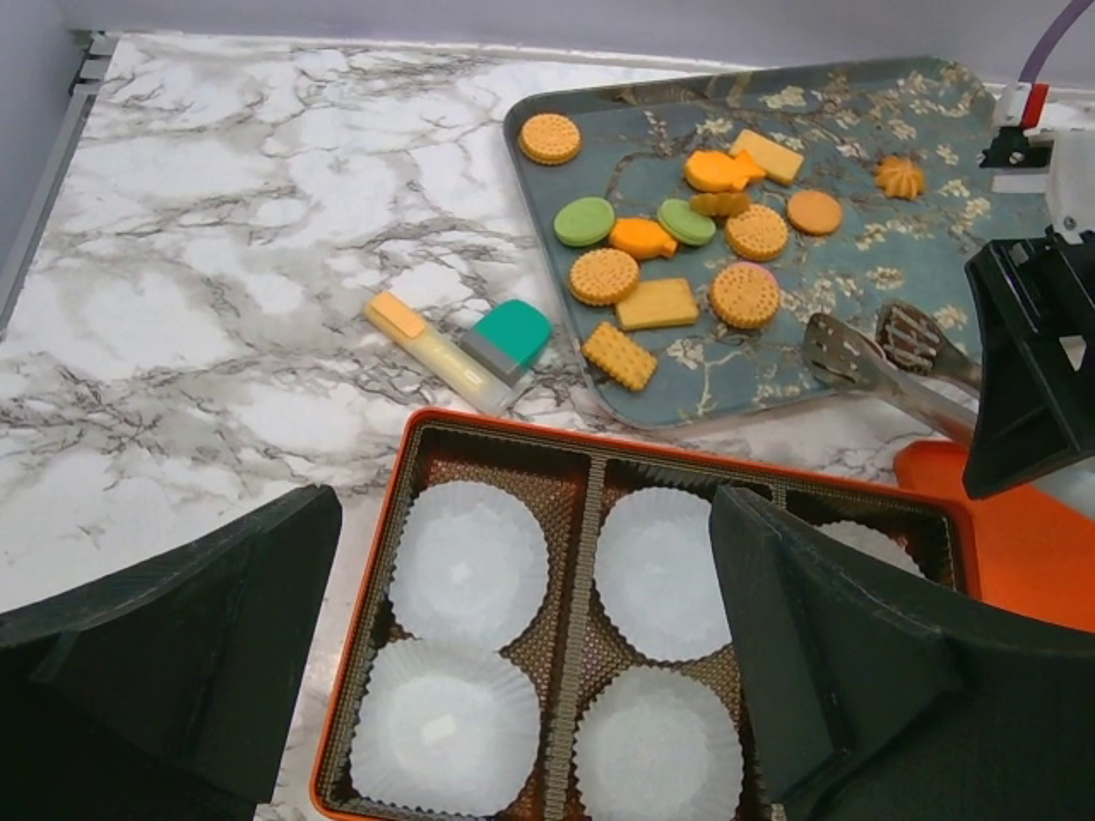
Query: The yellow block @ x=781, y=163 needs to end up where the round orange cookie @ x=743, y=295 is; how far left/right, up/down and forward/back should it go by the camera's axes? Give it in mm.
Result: Left by 51 mm, down by 119 mm, back by 71 mm
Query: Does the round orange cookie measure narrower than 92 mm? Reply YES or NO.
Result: YES
